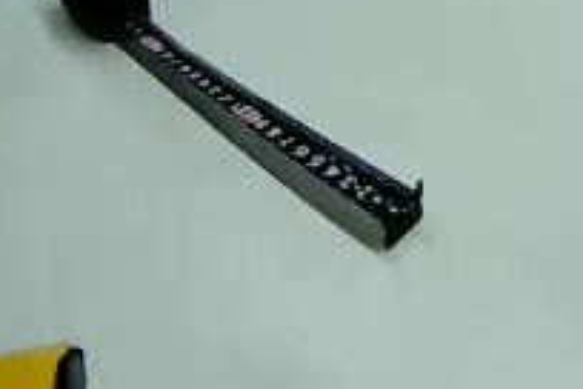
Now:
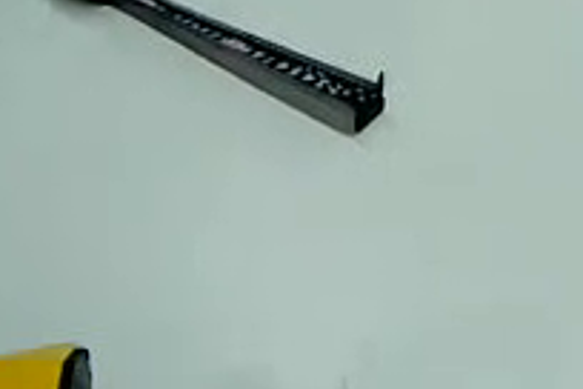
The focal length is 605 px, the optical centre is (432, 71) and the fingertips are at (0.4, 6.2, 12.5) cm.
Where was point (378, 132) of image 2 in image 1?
[411, 244]
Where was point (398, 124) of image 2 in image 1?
[434, 235]
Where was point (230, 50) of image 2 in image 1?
[242, 121]
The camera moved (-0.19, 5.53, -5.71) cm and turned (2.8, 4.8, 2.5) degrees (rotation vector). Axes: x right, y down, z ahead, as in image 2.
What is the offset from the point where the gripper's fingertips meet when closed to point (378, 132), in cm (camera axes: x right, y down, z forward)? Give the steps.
Match in image 1: (411, 244)
Lens distortion: small
With the camera's turn undone = (411, 244) rotated by (-2.8, -4.8, -2.5) degrees = (368, 280)
Parallax in y = 280 − 132 = 148 px
Pixels from centre = 280 − 71 = 209 px
Depth = (focal length × move down − pixels from centre × move ahead) ÷ parallax = (605 × 5.53 − 209 × (-5.71)) ÷ 148 = (3345.65 − (-1193.39)) ÷ 148 = 4539.04 ÷ 148 = 30.7 cm
Right of the camera = (x − centre x) × depth ÷ focal length = (378 − 432) × 30.7 ÷ 605 = -2.7 cm
Down from the camera = (y − centre y) × depth ÷ focal length = (132 − 71) × 30.7 ÷ 605 = 3.1 cm
Offset = (right, down, depth) − fingertips = (-2.7, 3.1, 30.7) − (0.4, 6.2, 12.5) = (-3.1, -3.1, 18.2) cm
If I closed now, would that point be between the fingertips? no
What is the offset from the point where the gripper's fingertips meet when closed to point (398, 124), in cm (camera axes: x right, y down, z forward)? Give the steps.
Match in image 1: (434, 235)
Lens distortion: small
With the camera's turn undone = (434, 235) rotated by (-2.8, -4.8, -2.5) degrees = (391, 269)
Parallax in y = 269 − 124 = 145 px
Pixels from centre = 269 − 71 = 198 px
Depth = (focal length × move down − pixels from centre × move ahead) ÷ parallax = (605 × 5.53 − 198 × (-5.71)) ÷ 145 = (3345.65 − (-1130.58)) ÷ 145 = 4476.23 ÷ 145 = 30.9 cm
Right of the camera = (x − centre x) × depth ÷ focal length = (398 − 432) × 30.9 ÷ 605 = -1.7 cm
Down from the camera = (y − centre y) × depth ÷ focal length = (124 − 71) × 30.9 ÷ 605 = 2.7 cm
Offset = (right, down, depth) − fingertips = (-1.7, 2.7, 30.9) − (0.4, 6.2, 12.5) = (-2.1, -3.5, 18.4) cm
If I closed now, would that point be between the fingertips? no
